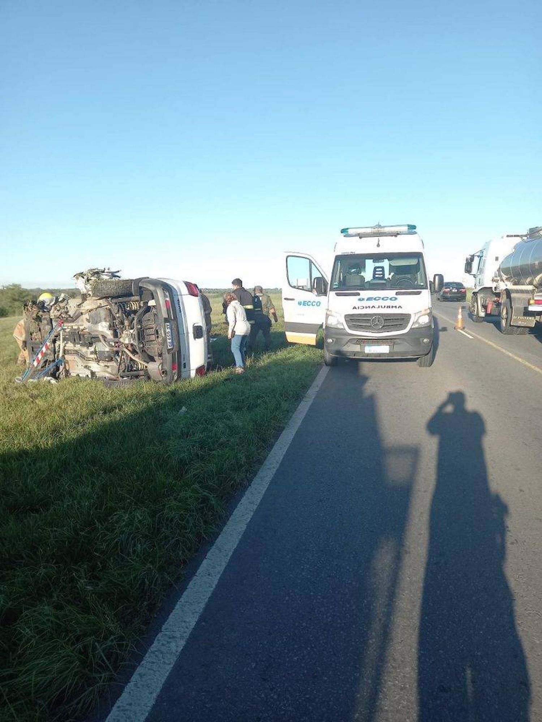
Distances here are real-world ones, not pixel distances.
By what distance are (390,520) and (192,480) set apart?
166 cm

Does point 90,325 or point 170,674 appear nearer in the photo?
point 170,674

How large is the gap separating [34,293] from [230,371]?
5511cm

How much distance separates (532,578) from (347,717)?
1513 mm

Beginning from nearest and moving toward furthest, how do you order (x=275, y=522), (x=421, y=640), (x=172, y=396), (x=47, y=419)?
(x=421, y=640), (x=275, y=522), (x=47, y=419), (x=172, y=396)

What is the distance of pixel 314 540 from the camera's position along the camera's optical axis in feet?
10.1

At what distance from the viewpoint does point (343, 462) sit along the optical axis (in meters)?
4.38

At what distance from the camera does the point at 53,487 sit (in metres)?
3.70

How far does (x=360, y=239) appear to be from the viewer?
31.2 ft

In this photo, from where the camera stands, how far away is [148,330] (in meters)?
7.59

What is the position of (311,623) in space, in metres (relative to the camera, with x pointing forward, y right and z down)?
(2.33, 0.22, 1.40)

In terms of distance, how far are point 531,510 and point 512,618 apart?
132 centimetres

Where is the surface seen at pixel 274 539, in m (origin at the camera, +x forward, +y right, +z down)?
(3.11, 0.02, 1.27)

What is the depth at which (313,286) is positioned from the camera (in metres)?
9.59

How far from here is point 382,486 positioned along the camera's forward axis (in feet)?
12.6

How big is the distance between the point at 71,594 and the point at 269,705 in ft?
4.21

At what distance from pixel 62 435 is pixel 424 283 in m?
7.23

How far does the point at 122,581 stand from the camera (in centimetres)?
255

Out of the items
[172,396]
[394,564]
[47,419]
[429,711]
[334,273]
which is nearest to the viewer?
[429,711]

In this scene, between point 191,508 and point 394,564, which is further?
point 191,508

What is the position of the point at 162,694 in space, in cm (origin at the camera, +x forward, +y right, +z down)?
(196, -49, 149)

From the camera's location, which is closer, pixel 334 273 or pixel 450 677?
pixel 450 677

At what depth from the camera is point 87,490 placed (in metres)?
3.52
